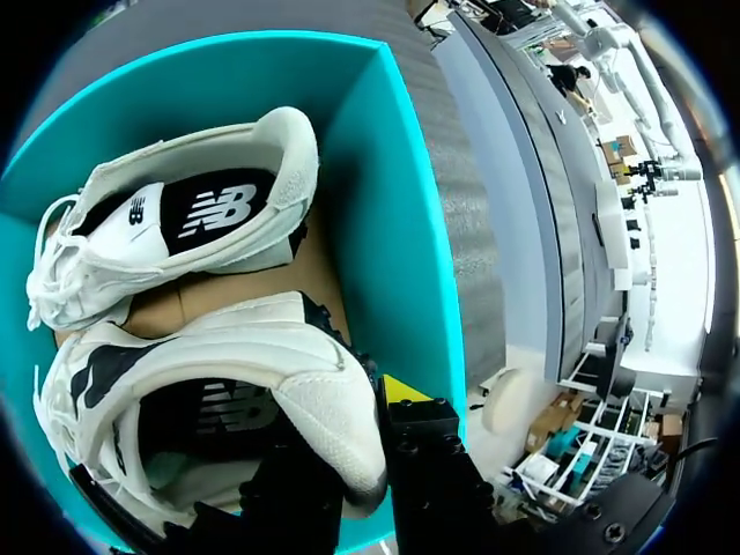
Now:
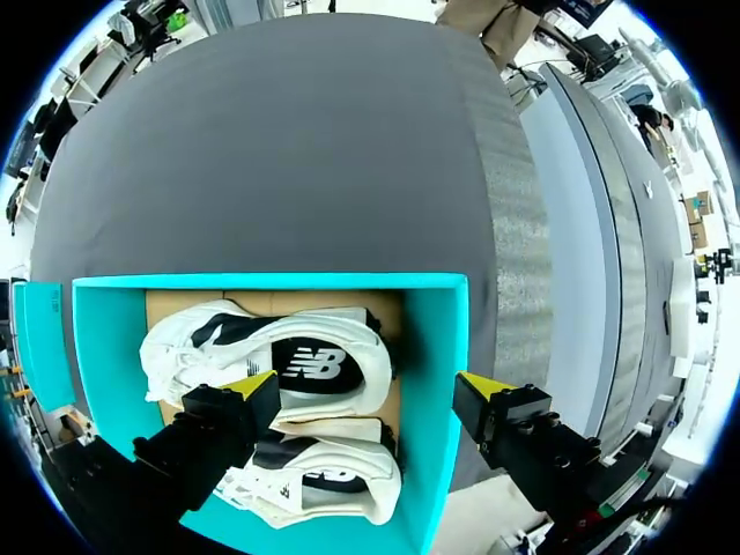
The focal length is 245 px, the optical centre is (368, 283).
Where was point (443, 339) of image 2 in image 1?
[376, 102]
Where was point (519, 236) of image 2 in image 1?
[434, 116]
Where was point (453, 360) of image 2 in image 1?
[395, 99]
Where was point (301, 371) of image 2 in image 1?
[200, 224]
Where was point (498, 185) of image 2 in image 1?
[406, 77]
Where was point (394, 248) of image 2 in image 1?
hidden
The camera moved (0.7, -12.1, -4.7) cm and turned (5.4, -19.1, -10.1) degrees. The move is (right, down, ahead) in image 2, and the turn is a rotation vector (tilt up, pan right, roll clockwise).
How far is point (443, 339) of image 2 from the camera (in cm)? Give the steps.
Match in image 1: (376, 102)
Lens distortion: too large to triangulate
Depth by eye ≈ 15.3 cm
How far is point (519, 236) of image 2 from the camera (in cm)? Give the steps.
Match in image 1: (434, 116)
Lens distortion: too large to triangulate
Depth by eye ≈ 29.7 cm
